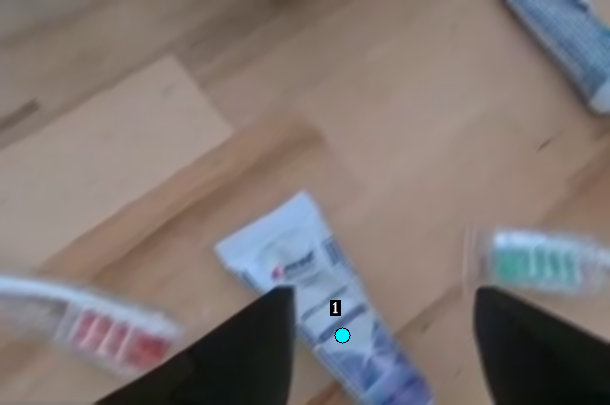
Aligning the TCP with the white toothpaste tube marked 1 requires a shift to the left.
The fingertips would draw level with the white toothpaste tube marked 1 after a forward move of 0.039 metres.
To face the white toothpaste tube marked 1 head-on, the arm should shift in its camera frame down.
